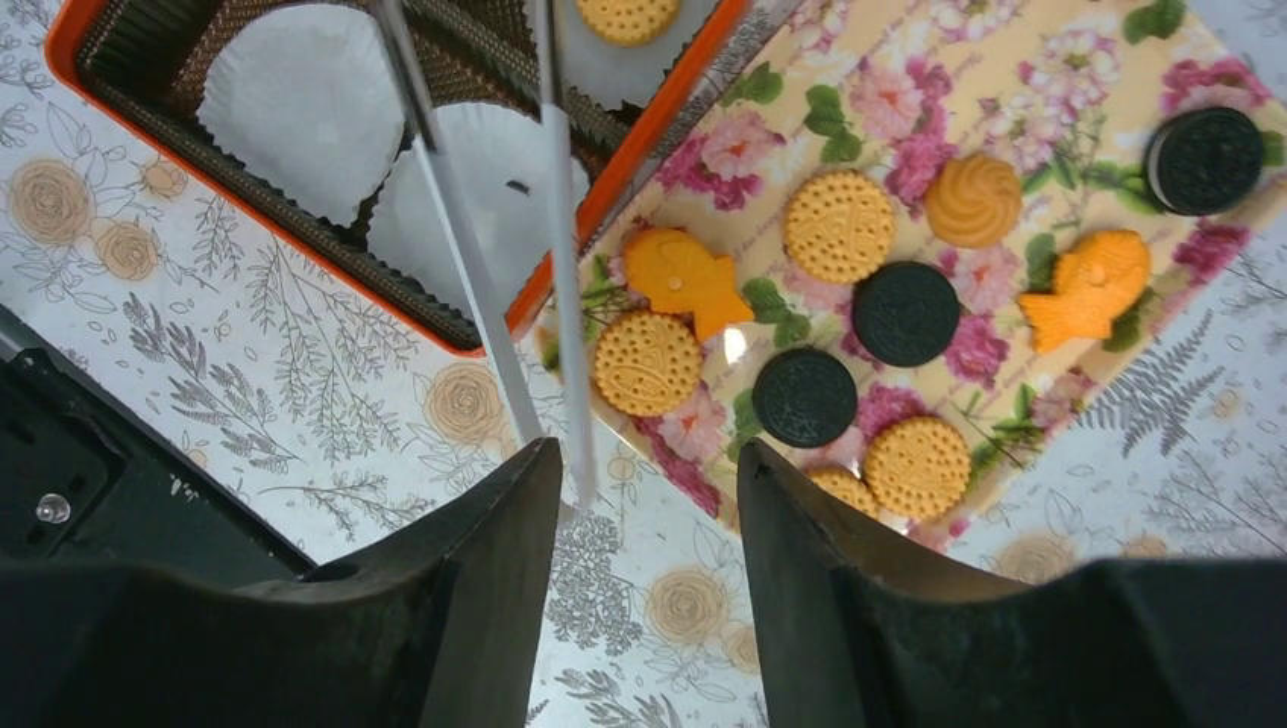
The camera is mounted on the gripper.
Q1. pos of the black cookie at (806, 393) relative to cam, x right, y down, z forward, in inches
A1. (2.8, 0.4, 11.5)

